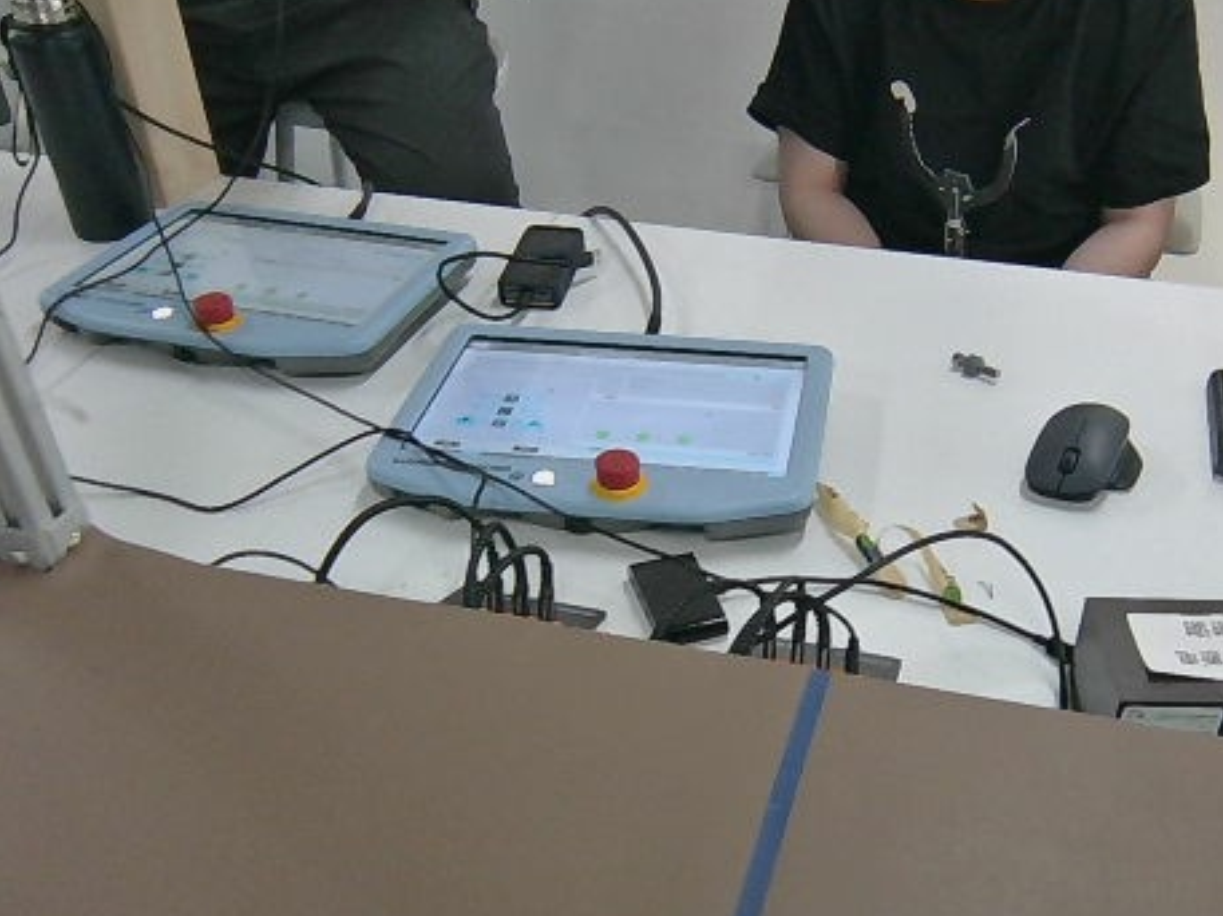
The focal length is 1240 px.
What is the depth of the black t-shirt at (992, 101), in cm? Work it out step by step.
Real span ≈ 53.3 cm
Edges: (753, 101), (1200, 101)
Span in the image = 1200 - 753 = 447 px
Distance from the camera = focal length · real span / span in the image = 1240 · 53.3 / 447 = 147.9 cm
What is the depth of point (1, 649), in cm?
55.8
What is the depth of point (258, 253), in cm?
106.3
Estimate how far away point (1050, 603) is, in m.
0.70
